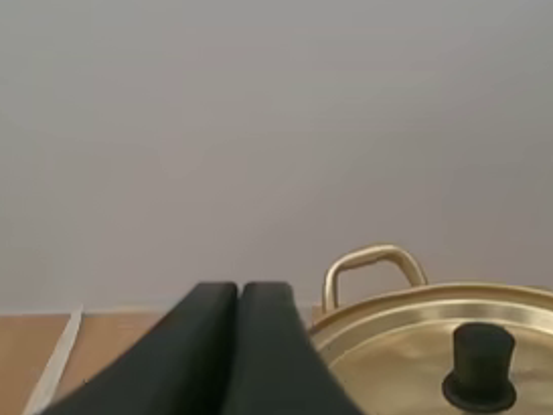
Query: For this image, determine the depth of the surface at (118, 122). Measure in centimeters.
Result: 47.6 cm
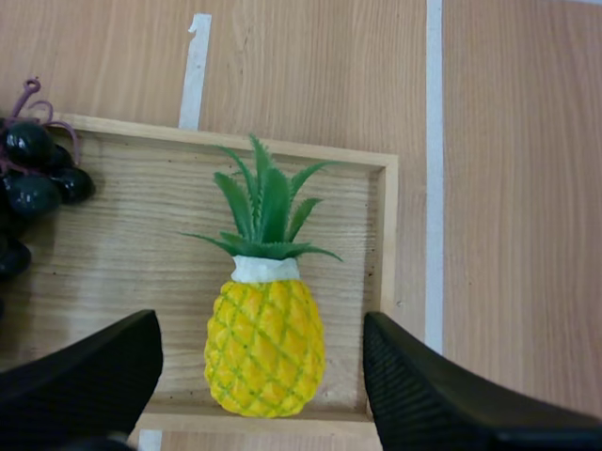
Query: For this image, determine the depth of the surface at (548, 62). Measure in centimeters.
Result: 27.1 cm
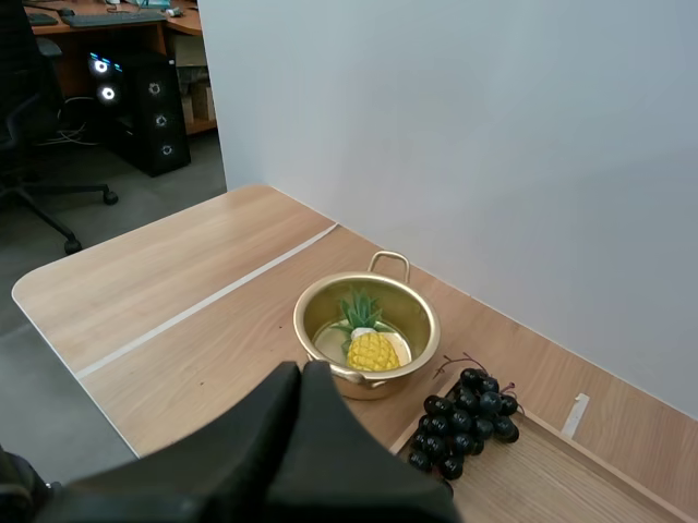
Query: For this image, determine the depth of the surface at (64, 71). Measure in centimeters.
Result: 208.8 cm
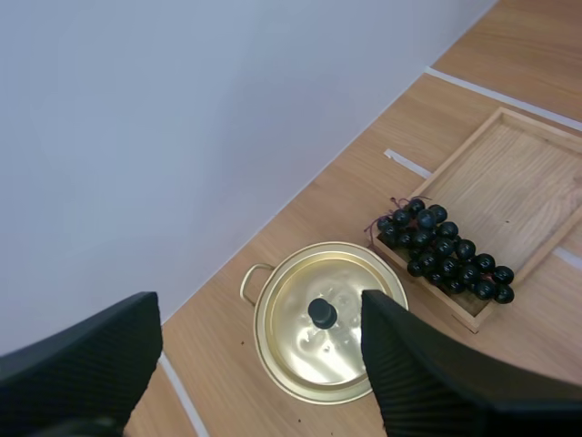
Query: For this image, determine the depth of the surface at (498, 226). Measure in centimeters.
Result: 42.1 cm
